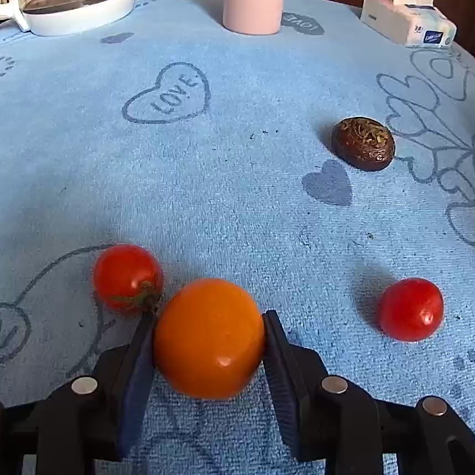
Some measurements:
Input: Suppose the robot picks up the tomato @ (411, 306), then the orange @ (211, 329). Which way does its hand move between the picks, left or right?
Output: left
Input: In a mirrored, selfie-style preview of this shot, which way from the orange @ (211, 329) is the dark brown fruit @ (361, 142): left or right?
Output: left
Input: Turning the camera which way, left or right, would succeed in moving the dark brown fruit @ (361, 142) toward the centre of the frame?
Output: right
